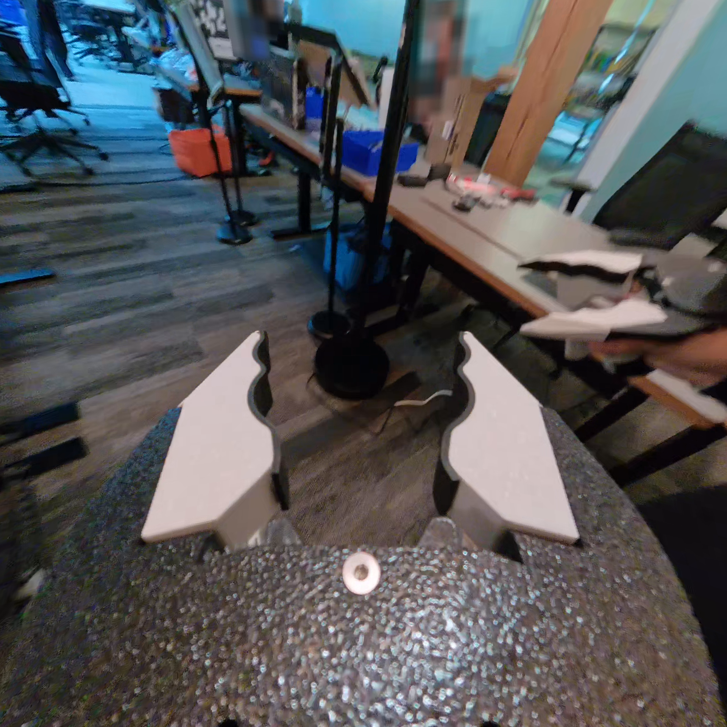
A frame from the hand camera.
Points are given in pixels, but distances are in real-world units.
Input: How much is the distance from the spot at pixel (393, 305) to the spot at pixel (55, 290)? A rough figure will do. Say it as you would aloud.
Output: six feet
Input: Check if the spot at pixel (55, 290) is closer to camera than the spot at pixel (517, 324). (Y/N)
Output: N
Input: How far is the spot at pixel (9, 133) beyond the spot at pixel (300, 298) as seen from the camera? A rough figure will do. Say it as you would aloud.
Output: three feet
Input: Checking: how far is the spot at pixel (4, 240) from my camera right now? A rough figure will do. Say it as you would aloud.
Output: six feet
